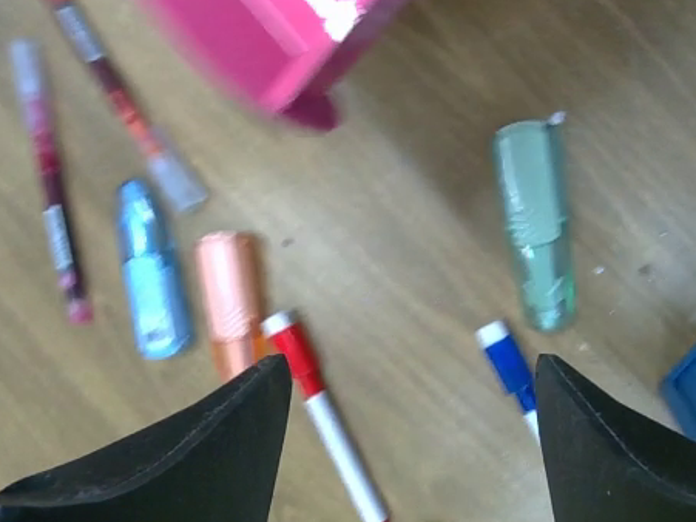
Distance, please: fingertips to the red pen at (27, 73). (in centimetres) Roughly is fine. Say it as you would aloud.
Answer:
twenty-eight centimetres
Distance, please: fingertips to the blue-capped marker at (497, 343). (in centimetres) Roughly is fine. Say it as you would aloud.
Answer:
eleven centimetres
Distance, please: fingertips to the red-capped marker at (281, 328). (in centimetres) Roughly is fine. Say it as you would aloud.
Answer:
fourteen centimetres
